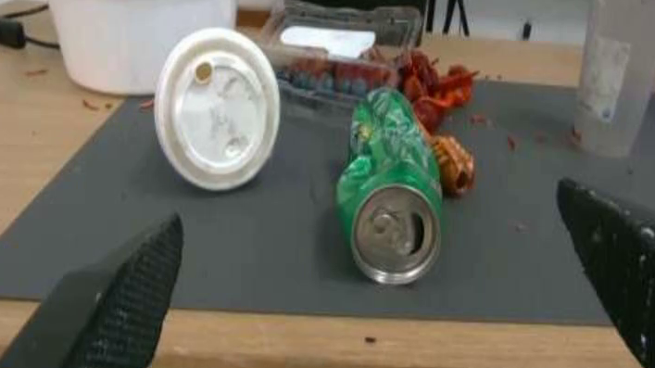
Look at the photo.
Question: Could you tell me the width of the white lid, in cm?
Answer: 9.1

Question: Let me know the depth of the white lid. Use cm.
Answer: 32.6

Question: What's the distance to the crushed green can from the camera position, in cm?
Answer: 26.2

